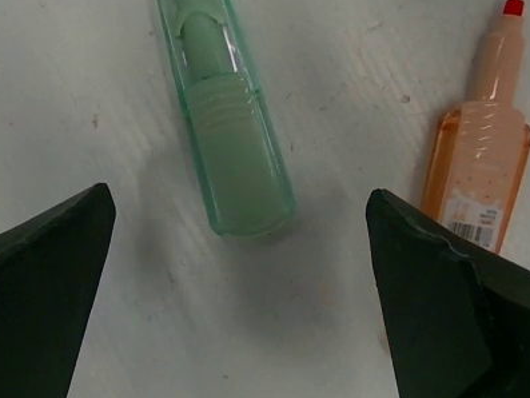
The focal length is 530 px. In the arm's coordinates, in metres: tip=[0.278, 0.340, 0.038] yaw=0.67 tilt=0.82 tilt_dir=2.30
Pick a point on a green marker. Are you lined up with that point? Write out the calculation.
Green marker: pixel (247, 190)
Where the gripper would land, going straight down: (241, 195)
Gap right in the image ≈ 0.001 m
Gap up in the image ≈ 0.002 m
Image right, in the arm's axes = (cos(yaw), sin(yaw)) = (cos(0.67), sin(0.67)) = (0.784, 0.621)
Image up, in the arm's axes = (-sin(yaw), cos(yaw)) = (-0.621, 0.784)
Move = gap right * image right + gap up * image up = 0.001 * (0.784, 0.621) + 0.002 * (-0.621, 0.784) = (0.000, 0.002) m
Target = tip + move = (0.278, 0.340) + (0.000, 0.002) = (0.278, 0.342) m
Length of the move = sqrt(0.000^2 + 0.002^2) = 0.002 m
Lined up (within 0.02 m)? 0.002 < 0.02, so yes
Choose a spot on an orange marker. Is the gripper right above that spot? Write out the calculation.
Orange marker: pixel (483, 139)
Where the gripper would land, going straight down: (241, 195)
Gap right in the image ≈ 0.070 m
Gap up in the image ≈ 0.017 m
Image right, in the arm's axes = (cos(yaw), sin(yaw)) = (cos(0.67), sin(0.67)) = (0.784, 0.621)
Image up, in the arm's axes = (-sin(yaw), cos(yaw)) = (-0.621, 0.784)
Move = gap right * image right + gap up * image up = 0.070 * (0.784, 0.621) + 0.017 * (-0.621, 0.784) = (0.044, 0.057) m
Target = tip + move = (0.278, 0.340) + (0.044, 0.057) = (0.322, 0.397) m
Length of the move = sqrt(0.044^2 + 0.057^2) = 0.072 m
Lined up (within 0.02 m)? 0.072 >= 0.02, so no
